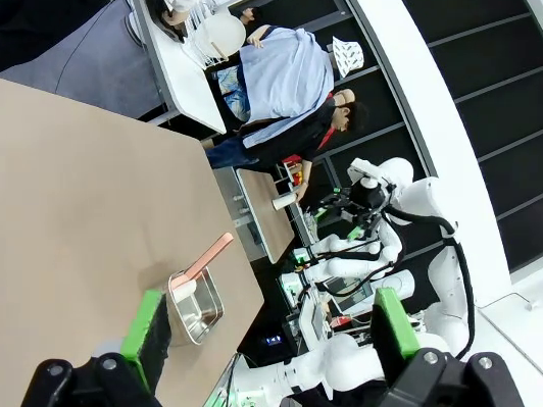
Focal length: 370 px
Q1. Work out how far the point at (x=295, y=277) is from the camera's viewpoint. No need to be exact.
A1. 2.2 m

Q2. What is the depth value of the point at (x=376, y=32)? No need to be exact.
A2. 3.9 m

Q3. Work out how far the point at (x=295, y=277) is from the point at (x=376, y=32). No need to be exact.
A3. 3.1 m

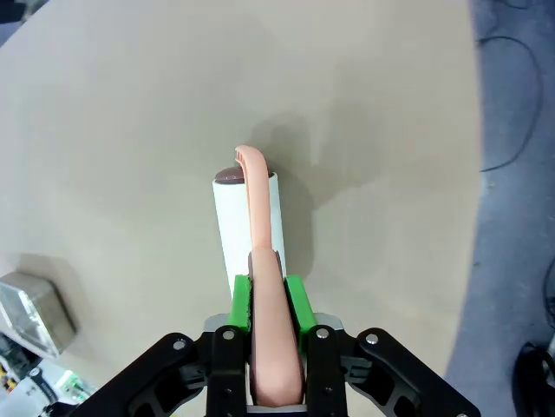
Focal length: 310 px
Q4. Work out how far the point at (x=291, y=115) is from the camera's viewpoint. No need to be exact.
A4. 0.2 m

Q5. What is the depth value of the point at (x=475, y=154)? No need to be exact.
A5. 0.2 m

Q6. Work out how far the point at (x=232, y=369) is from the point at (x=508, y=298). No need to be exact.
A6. 1.6 m

